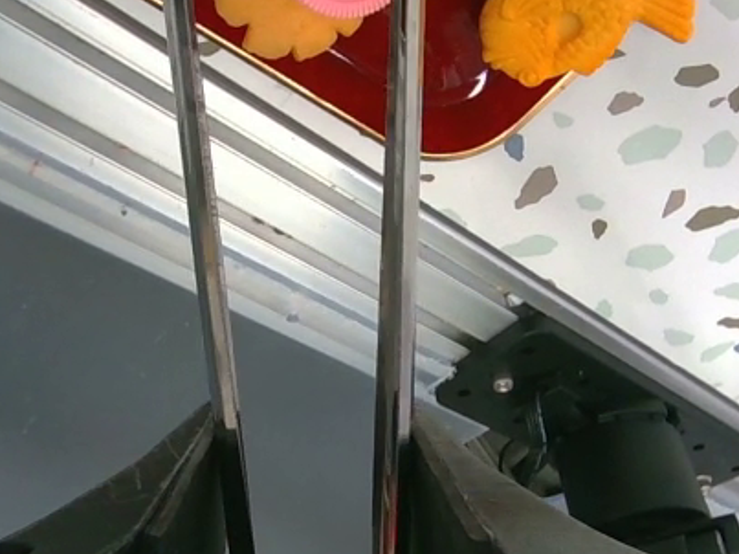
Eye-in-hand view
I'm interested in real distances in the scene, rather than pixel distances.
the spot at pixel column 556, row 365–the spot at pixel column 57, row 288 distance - 22.6 centimeters.
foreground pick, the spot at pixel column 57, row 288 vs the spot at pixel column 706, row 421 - The spot at pixel column 57, row 288.
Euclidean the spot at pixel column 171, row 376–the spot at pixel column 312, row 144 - 14.5 centimeters.
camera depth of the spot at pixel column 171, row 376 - 33.8 centimeters.
